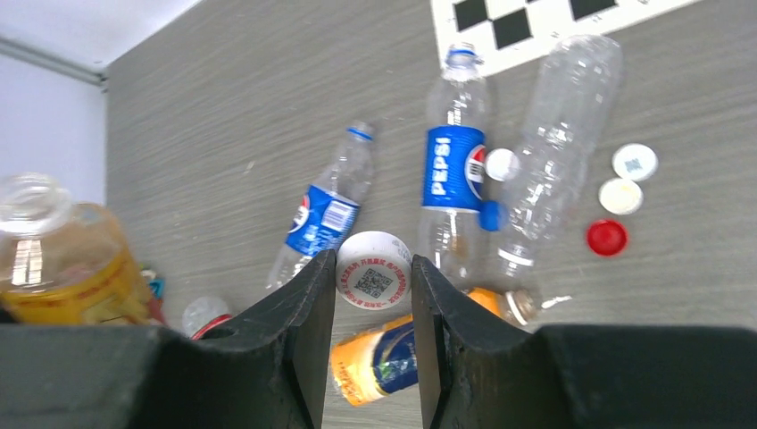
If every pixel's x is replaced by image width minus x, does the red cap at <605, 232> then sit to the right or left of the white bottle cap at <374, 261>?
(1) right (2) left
(2)
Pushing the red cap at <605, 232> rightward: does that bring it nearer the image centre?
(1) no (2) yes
(1)
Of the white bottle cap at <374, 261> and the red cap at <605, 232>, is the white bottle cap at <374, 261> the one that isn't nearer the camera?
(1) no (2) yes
(1)
